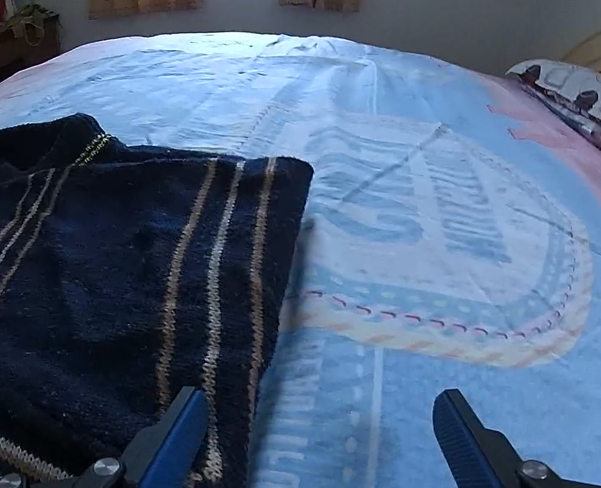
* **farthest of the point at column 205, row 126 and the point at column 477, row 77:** point at column 477, row 77
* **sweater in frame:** yes
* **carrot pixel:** not in view
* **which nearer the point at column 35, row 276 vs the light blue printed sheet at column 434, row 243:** point at column 35, row 276
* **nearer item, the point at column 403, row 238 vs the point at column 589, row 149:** point at column 403, row 238
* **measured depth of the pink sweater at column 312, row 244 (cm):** can't see any pink sweater
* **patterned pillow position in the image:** column 583, row 105
